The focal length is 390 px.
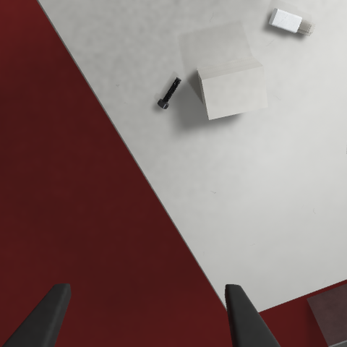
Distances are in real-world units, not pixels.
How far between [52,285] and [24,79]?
88.3cm

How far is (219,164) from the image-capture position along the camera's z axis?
44.3 cm

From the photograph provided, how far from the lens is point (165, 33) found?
1.231 feet

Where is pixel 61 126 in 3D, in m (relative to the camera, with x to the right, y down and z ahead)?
(-0.385, -0.161, 1.354)

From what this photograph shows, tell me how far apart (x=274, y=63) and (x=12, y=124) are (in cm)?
115.2

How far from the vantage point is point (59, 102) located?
1.314m

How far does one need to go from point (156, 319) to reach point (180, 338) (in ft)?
0.574

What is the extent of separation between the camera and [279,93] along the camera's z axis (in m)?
0.407

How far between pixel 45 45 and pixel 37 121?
256 mm

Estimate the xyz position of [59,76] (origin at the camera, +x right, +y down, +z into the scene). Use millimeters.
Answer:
(-369, -315, 1274)

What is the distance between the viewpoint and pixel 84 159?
1.415 m

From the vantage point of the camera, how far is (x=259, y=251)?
1.651 feet

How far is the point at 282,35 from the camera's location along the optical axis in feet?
1.247

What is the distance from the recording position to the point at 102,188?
1.474 metres

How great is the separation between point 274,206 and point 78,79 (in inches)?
38.57

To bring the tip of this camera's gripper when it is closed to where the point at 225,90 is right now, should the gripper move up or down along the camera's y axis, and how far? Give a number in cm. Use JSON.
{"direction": "up", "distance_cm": 11.8}

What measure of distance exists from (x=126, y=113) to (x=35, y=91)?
0.994m

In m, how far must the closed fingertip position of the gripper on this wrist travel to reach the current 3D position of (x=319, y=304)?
1.787

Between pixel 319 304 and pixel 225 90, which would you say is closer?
pixel 225 90

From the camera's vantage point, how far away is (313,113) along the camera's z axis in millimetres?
419

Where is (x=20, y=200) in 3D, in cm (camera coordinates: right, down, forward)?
(-57.6, 9.9, 148.2)
